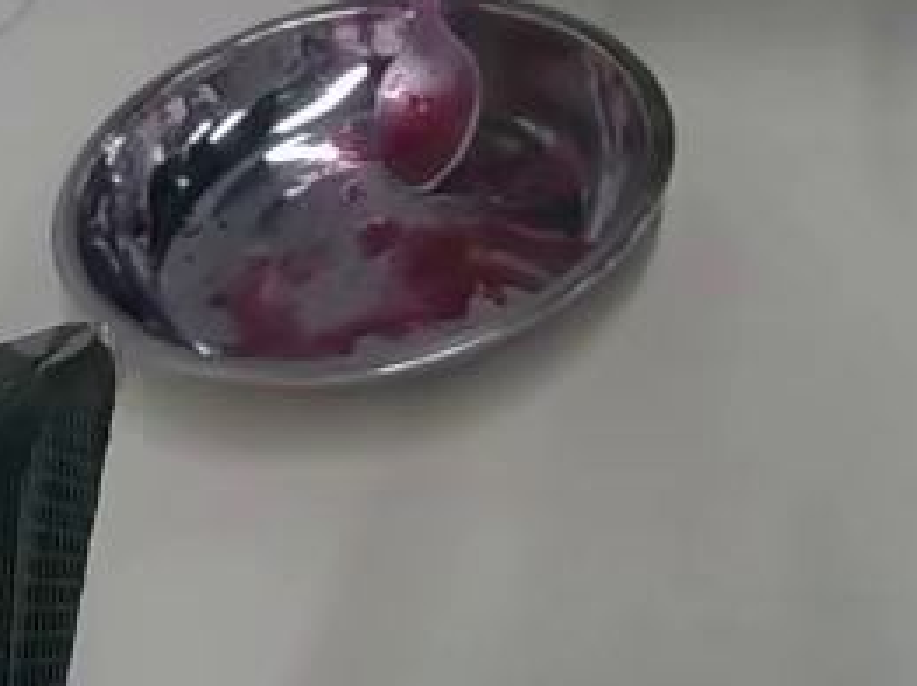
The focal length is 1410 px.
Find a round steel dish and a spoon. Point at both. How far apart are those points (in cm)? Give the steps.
Round steel dish: at (236, 229), depth ≈ 33.4 cm
Spoon: at (428, 96), depth ≈ 35.0 cm
Gap in the image plane ≈ 5.6 cm
Depth gap = 35.0 − 33.4 = 1.6 cm
Distance = √(gap in the image plane² + depth gap²) = √(5.6² + 1.6²) = 5.8 cm
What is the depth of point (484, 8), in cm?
34.9
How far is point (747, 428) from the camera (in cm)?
27.2
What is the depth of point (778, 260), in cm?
30.6
